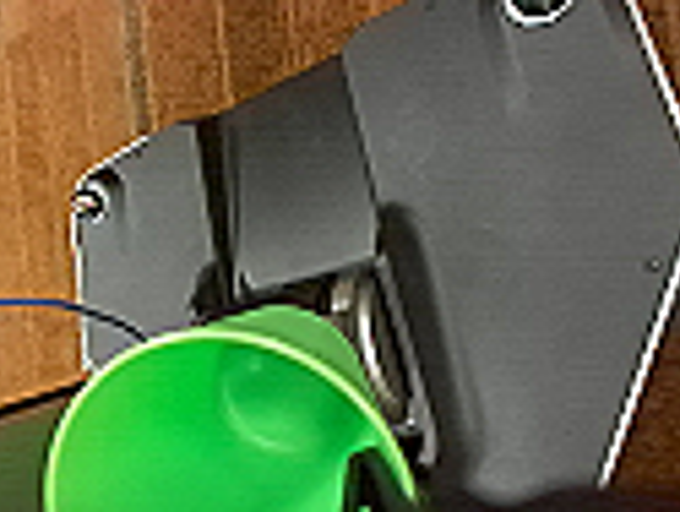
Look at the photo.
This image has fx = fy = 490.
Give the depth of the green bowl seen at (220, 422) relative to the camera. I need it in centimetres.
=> Roughly 18.2cm.
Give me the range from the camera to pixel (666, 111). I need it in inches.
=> The camera is 14.4in from pixel (666, 111).
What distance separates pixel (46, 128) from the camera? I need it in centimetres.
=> 104.4cm or so.
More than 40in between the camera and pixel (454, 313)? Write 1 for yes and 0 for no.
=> 0
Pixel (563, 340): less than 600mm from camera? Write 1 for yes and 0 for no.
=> 1
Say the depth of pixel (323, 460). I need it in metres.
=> The depth is 0.180m.
